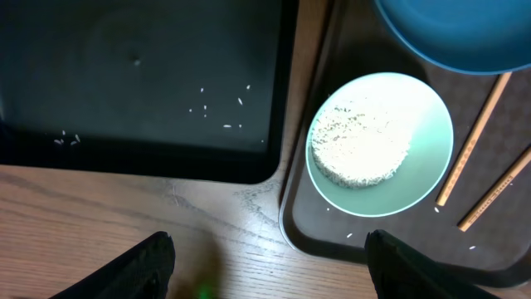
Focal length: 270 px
To centre the black tray near x=109, y=62 in view, should the wrist camera pan left or right?
(1) left
(2) right
1
Should a planner that only sees the right half of the picture be able to grasp the black tray near x=109, y=62?
(1) yes
(2) no
2
